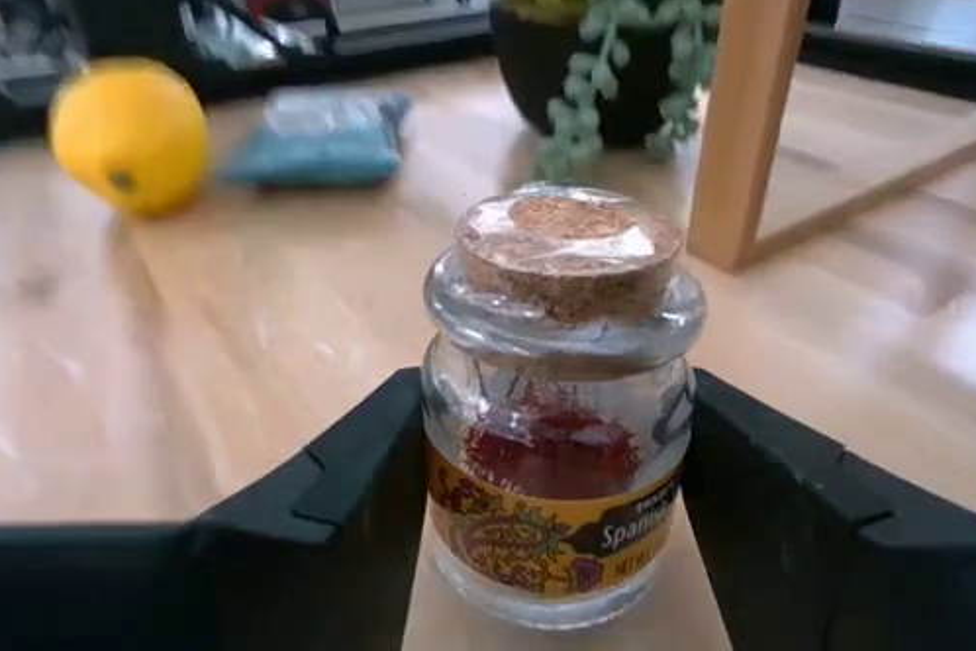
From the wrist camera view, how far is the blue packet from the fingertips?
18.3 cm
